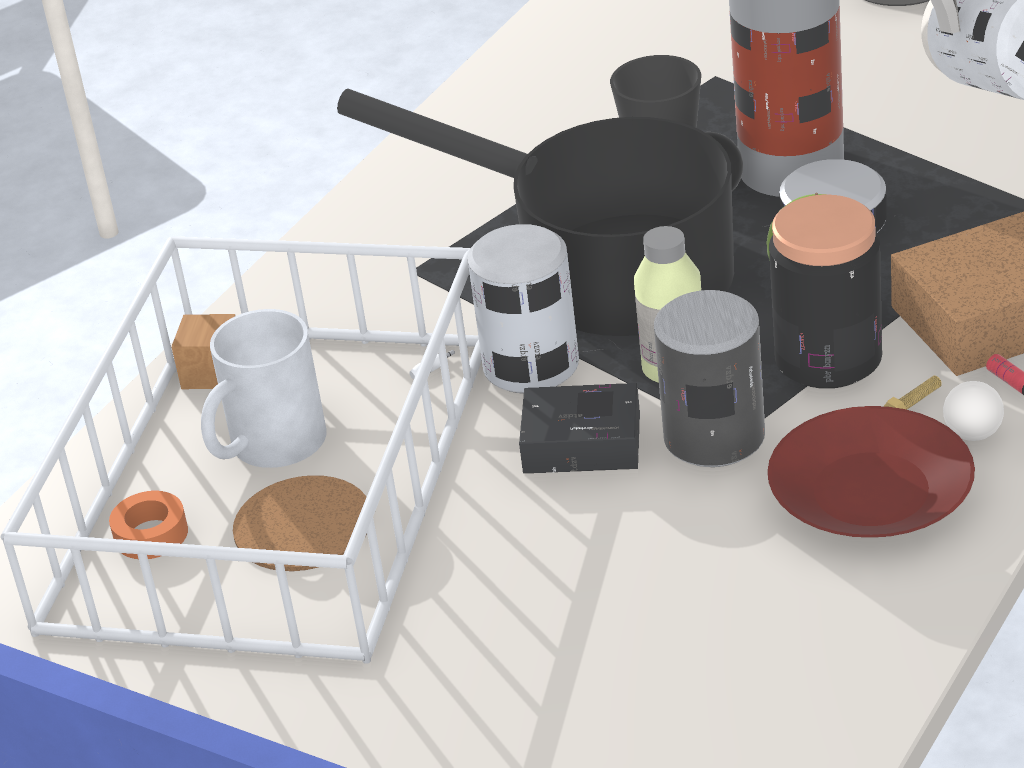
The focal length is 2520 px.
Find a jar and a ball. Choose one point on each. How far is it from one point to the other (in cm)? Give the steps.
Jar: pixel (826, 291), depth ≈ 181.6 cm
Ball: pixel (973, 410), depth ≈ 178.6 cm
Gap across the image ≈ 13.2 cm
Depth gap = 181.6 - 178.6 = 3.0 cm
Straight-line distance = sqrt(gap across the image^2 + depth gap^2) = sqrt(13.2^2 + 3.0^2) = 13.5 cm
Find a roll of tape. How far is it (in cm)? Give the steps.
Location: (149, 511)
Edges: (111, 513), (185, 518)
Size in pixels = sqrt((185 - 111)^2 + (518 - 513)^2) = 74 px
True size ≈ 5.6 cm
Distance from the camera = focal length * true size / size in pixels = 2520 * 5.6 / 74 = 190.7 cm
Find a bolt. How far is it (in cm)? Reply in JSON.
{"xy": [915, 394], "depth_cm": 184.5}
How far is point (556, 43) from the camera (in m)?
2.33
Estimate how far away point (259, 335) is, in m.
1.89
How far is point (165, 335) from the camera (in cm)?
196.0
